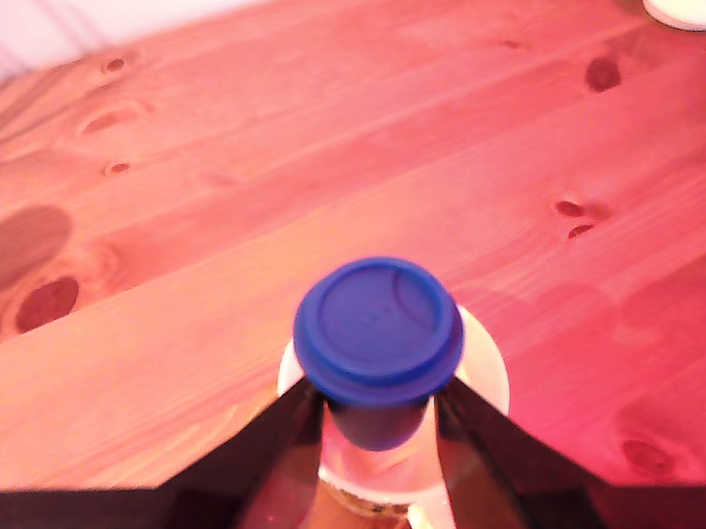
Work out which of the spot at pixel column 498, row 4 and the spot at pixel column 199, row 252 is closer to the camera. Of the spot at pixel column 498, row 4 and the spot at pixel column 199, row 252, nearest the camera position is the spot at pixel column 199, row 252.
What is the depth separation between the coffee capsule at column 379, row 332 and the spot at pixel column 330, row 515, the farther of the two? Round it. The distance from the camera to the spot at pixel column 330, row 515 minus the distance to the coffee capsule at column 379, row 332 comes out to 14cm.
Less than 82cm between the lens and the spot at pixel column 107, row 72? Yes
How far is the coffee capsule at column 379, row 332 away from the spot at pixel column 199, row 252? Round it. The spot at pixel column 199, row 252 lies at a distance from the coffee capsule at column 379, row 332 of about 24cm.
